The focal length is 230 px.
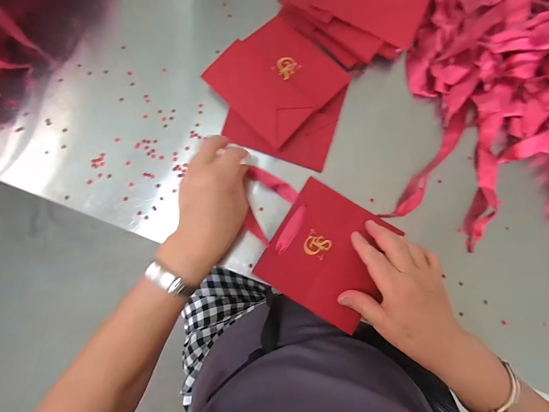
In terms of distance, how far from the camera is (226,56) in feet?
0.993

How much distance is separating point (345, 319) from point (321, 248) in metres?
0.085

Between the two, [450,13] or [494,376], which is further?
[450,13]

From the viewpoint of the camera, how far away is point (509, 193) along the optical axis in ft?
1.167

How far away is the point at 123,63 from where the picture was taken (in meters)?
0.324

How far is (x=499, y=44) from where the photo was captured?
292 mm

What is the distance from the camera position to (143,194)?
11.69 inches

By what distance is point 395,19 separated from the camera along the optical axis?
0.998 ft

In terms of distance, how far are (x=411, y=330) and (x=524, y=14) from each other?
409 mm

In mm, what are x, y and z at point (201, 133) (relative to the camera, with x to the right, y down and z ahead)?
(-96, -96, 310)

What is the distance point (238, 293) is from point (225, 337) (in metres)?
0.088

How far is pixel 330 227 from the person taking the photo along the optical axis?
29.2 centimetres

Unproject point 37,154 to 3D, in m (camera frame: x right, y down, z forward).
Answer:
(-0.298, -0.064, 0.295)

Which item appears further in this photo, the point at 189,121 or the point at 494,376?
the point at 189,121

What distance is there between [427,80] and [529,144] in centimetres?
15.3

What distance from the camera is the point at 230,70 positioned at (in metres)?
0.302

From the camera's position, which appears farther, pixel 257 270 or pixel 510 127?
pixel 510 127

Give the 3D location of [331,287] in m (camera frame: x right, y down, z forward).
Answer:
(0.068, 0.098, 0.281)

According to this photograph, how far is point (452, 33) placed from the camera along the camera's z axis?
1.014 ft

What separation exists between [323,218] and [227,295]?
0.260 metres
